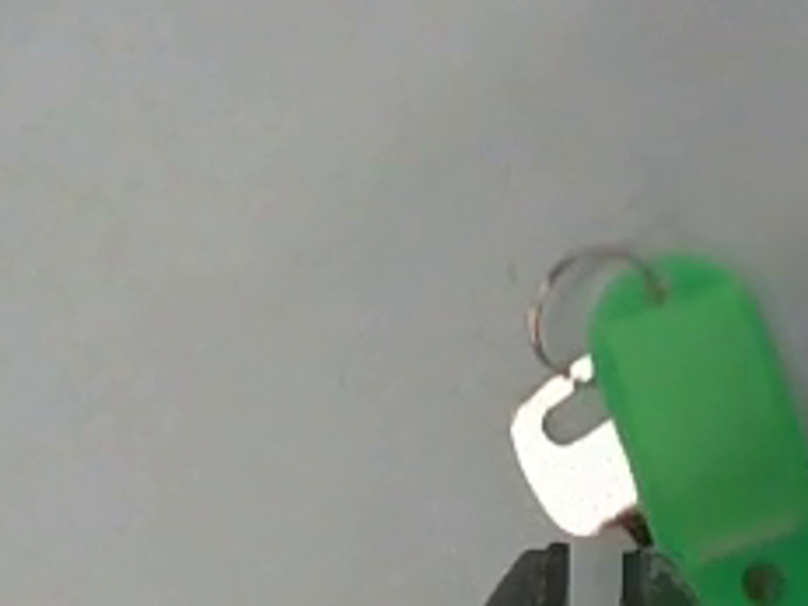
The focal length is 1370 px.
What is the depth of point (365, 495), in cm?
17.9
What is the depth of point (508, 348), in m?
0.177
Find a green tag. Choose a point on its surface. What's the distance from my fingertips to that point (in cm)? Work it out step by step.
Where the fingertips would meet: at (592, 580), depth ≈ 14.9 cm
Green tag: at (694, 383), depth ≈ 17.1 cm
Forward = object depth - fingertip depth = 17.1 - 14.9 = 2.2 cm
Right of the fingertips ≈ 1.3 cm
Down from the fingertips ≈ -2.2 cm
Total distance = sqrt(forward^2 + right^2 + down^2) = sqrt(2.2^2 + 1.3^2 + (-2.2)^2) = 3.4 cm
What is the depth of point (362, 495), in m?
0.179
